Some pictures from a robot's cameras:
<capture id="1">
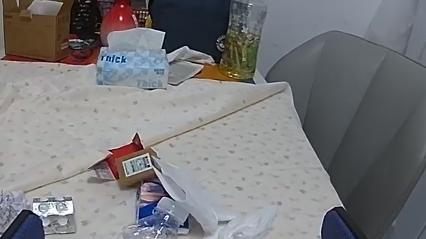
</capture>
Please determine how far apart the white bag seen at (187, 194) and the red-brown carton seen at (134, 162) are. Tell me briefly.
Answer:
roughly 8.9 cm
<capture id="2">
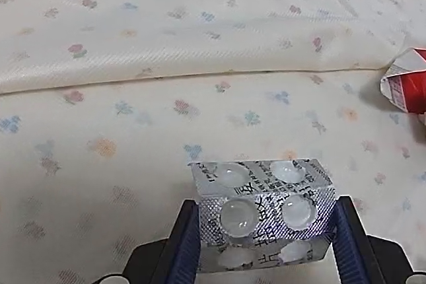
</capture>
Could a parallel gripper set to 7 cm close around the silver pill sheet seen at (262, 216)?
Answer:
Yes
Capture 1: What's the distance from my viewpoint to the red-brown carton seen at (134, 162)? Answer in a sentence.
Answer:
It's 40.1 cm away.
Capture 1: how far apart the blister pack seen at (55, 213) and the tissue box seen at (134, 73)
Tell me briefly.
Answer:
Best guess: 37.8 cm.
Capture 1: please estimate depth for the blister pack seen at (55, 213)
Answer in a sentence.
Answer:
The blister pack seen at (55, 213) sits about 31.9 cm away.
